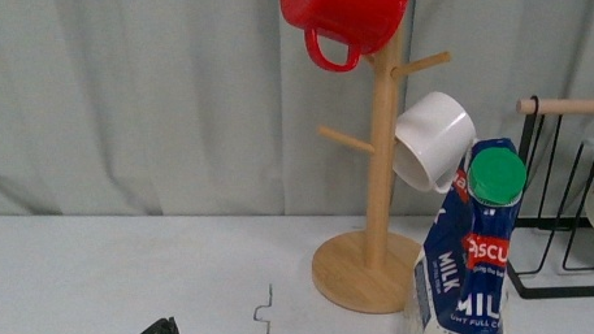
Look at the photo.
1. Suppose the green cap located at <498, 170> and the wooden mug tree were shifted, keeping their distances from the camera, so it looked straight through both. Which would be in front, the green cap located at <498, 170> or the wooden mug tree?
the green cap
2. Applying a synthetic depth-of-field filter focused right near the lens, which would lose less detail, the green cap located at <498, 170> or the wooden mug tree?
the green cap
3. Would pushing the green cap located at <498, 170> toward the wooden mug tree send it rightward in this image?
no
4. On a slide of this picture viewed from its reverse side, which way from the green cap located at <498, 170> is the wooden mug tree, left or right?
right
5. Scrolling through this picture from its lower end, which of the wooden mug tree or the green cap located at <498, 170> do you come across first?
the wooden mug tree
